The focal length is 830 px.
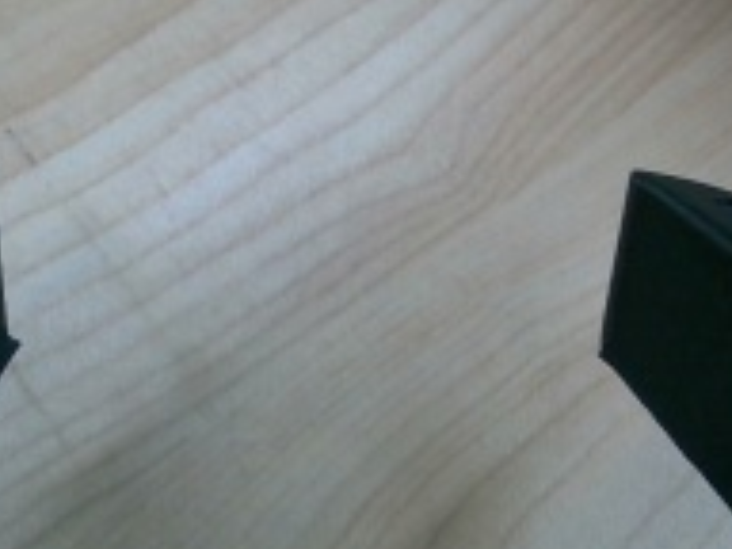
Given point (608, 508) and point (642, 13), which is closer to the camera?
point (608, 508)

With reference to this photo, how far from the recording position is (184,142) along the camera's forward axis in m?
0.144

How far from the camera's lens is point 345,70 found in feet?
0.513

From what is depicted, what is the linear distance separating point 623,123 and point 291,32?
2.52 inches

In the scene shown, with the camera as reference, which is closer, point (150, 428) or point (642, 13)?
point (150, 428)

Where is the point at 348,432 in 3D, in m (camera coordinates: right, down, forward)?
(-0.003, 0.023, 0.125)

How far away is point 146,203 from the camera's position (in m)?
0.137

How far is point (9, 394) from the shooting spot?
119 millimetres

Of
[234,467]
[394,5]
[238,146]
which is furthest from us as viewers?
[394,5]

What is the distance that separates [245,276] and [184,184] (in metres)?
0.020

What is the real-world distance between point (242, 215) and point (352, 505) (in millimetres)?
50

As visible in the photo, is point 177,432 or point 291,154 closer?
point 177,432

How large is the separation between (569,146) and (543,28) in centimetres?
2.9

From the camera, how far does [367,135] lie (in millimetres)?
150

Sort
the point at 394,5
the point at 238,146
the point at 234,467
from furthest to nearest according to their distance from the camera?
1. the point at 394,5
2. the point at 238,146
3. the point at 234,467

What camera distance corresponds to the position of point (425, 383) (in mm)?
130

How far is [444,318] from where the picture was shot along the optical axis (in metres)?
0.135

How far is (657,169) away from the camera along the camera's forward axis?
0.155m

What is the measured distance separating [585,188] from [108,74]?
0.089m

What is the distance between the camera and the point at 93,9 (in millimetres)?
155

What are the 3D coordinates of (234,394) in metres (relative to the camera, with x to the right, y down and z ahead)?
(-0.020, 0.018, 0.125)

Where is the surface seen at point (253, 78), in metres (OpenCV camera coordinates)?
(-0.021, -0.037, 0.153)

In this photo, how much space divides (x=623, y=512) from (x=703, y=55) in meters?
0.092
